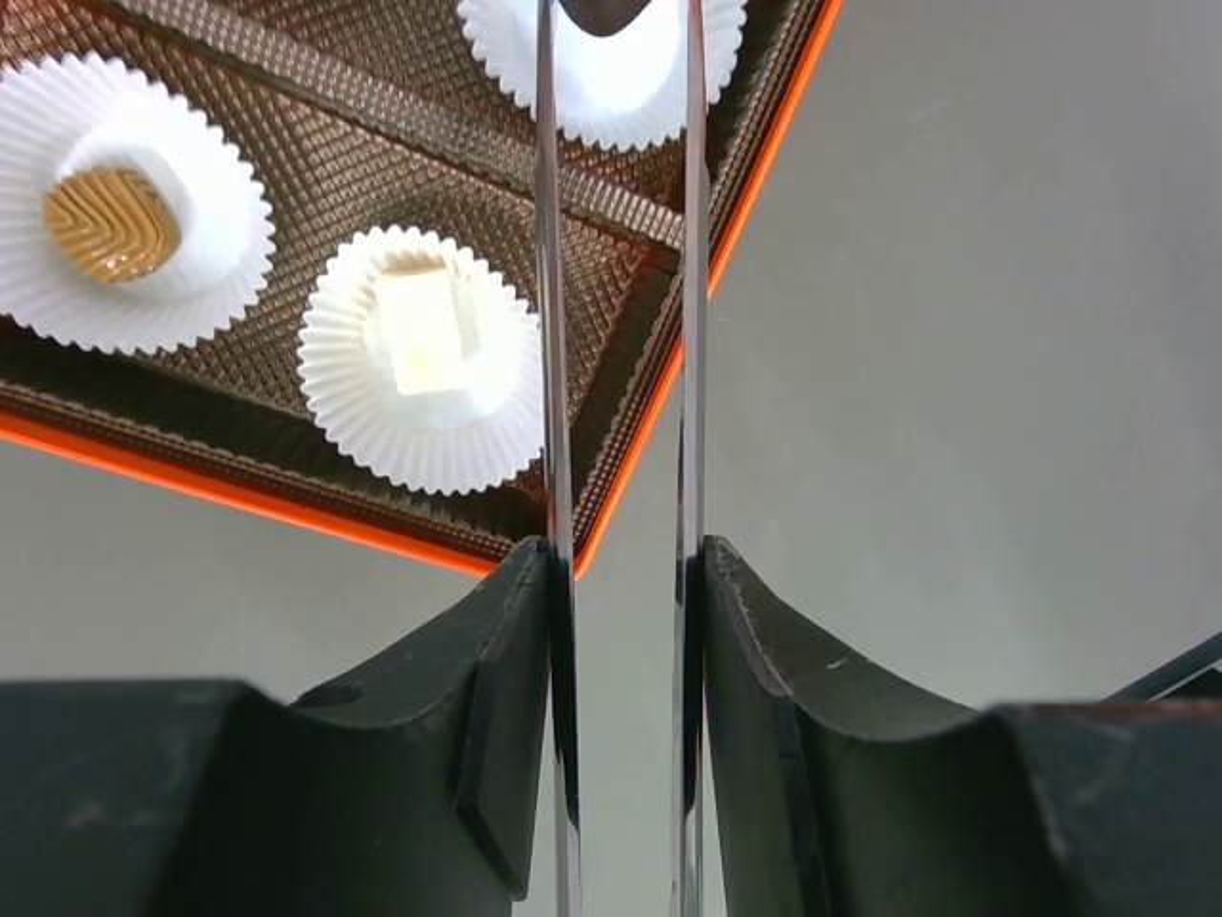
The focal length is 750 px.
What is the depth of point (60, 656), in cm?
25.5
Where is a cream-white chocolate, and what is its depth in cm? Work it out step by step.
Position in the image: (424, 331)
Opposite edges: (408, 268), (433, 391)
Span in pixels = sqrt((433 - 408)**2 + (391 - 268)**2) = 126 px
True span ~ 3.5 cm
Distance = focal length * true span / span in pixels = 750 * 3.5 / 126 = 20.8 cm
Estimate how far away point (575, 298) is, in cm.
23.2
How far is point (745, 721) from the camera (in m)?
0.092
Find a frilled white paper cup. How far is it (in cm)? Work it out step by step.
Position in the image: (212, 134)
Opposite edges: (137, 69), (137, 350)
Span in pixels = 350 - 69 = 281 px
True span ~ 6.9 cm
Distance = focal length * true span / span in pixels = 750 * 6.9 / 281 = 18.4 cm
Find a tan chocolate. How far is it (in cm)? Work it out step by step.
Position in the image: (113, 218)
Opposite edges: (63, 255), (158, 192)
Span in pixels = sqrt((158 - 63)**2 + (255 - 192)**2) = 114 px
True span ~ 3.0 cm
Distance = focal length * true span / span in pixels = 750 * 3.0 / 114 = 19.7 cm
